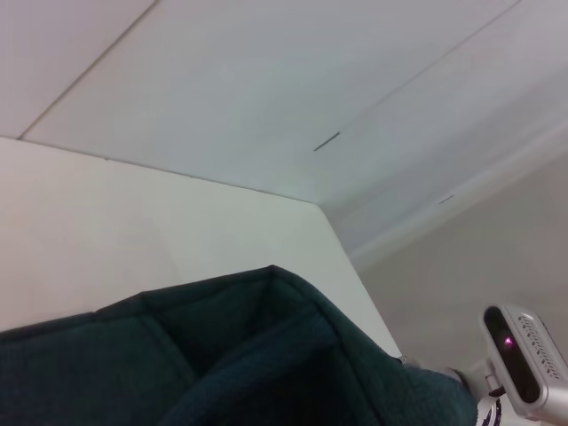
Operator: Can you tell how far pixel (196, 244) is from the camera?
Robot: 57.9 cm
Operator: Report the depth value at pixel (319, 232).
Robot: 88.2 cm
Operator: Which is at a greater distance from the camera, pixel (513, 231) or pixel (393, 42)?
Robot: Pixel (513, 231)
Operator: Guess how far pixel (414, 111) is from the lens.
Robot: 73.7 cm
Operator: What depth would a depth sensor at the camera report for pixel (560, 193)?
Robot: 139.5 cm
